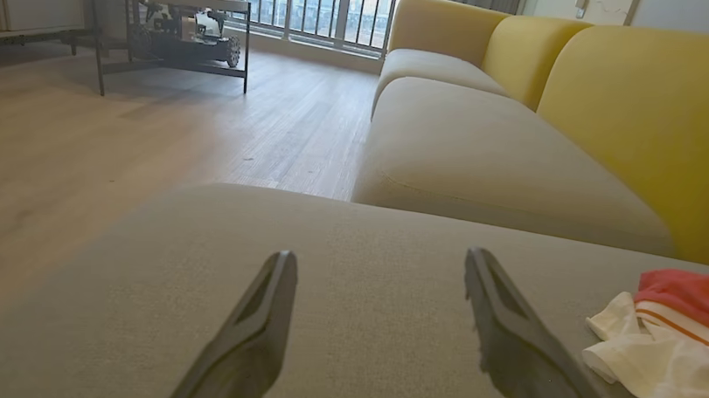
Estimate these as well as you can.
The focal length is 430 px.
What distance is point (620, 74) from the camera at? about 112.3 cm
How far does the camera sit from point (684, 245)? about 74.5 cm
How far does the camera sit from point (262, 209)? about 47.1 cm
